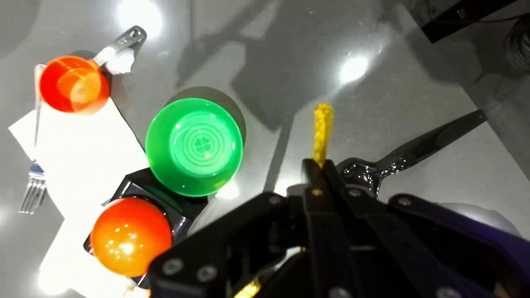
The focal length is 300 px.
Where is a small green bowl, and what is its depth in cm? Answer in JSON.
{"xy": [193, 140], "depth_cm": 39.5}
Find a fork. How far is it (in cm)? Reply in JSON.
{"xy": [35, 188], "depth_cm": 43.4}
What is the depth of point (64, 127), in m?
0.42
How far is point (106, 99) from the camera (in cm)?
40.8
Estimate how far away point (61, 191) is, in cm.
42.9
